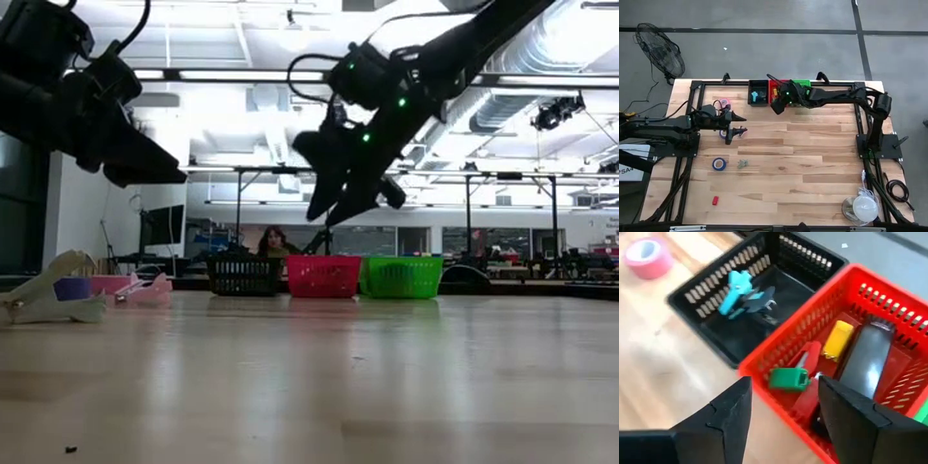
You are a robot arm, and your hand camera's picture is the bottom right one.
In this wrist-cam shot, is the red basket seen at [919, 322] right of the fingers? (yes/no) yes
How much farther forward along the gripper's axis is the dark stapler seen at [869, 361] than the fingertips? roughly 2 in
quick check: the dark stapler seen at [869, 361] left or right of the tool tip right
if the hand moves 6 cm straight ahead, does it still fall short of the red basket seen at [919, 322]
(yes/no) yes
